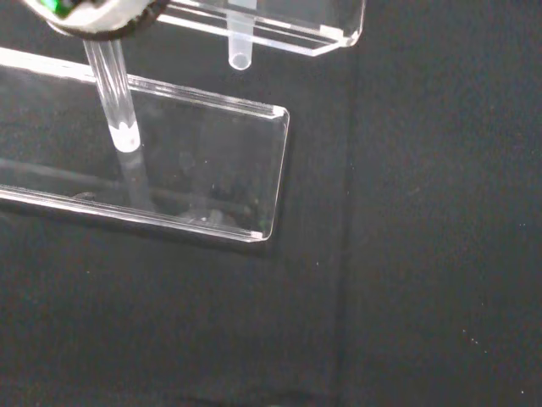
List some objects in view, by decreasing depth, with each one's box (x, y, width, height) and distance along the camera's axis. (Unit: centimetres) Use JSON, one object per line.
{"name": "clear plastic tray", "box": [0, 48, 289, 194], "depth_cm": 33.5}
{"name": "clear plastic tray", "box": [159, 0, 207, 56], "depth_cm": 15.4}

